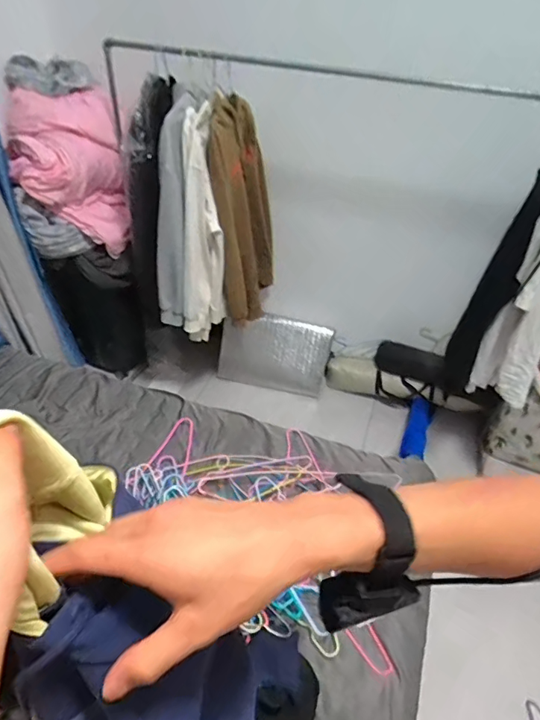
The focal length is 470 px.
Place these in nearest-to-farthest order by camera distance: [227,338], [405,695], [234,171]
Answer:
[405,695]
[234,171]
[227,338]

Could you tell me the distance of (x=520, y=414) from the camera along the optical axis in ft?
5.80

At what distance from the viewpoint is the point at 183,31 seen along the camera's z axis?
1.64m

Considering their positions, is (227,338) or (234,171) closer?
(234,171)

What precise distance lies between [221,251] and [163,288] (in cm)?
26.8

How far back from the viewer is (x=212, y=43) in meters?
1.63

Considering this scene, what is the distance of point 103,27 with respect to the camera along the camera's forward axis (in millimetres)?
1794

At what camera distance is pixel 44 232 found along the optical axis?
69.22 inches

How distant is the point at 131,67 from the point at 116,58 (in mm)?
58

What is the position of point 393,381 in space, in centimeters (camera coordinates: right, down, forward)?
(55.2, 9.5, 209.5)

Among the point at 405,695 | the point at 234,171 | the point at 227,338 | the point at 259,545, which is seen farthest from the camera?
the point at 227,338

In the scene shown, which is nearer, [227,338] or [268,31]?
[268,31]

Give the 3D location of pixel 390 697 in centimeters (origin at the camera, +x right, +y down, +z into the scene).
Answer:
(24.2, 67.9, 94.2)

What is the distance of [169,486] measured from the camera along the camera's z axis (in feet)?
4.07

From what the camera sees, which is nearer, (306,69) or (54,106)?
(306,69)

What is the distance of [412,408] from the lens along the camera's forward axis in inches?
83.31

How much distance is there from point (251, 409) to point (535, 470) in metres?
1.27

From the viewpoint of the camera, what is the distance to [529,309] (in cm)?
135.4

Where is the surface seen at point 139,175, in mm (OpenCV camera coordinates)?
(-428, -604, 1531)

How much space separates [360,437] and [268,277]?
2.779 feet

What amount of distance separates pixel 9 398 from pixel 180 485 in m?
0.75

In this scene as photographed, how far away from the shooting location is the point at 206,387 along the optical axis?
233.2 centimetres

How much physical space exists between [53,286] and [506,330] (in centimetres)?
169.1
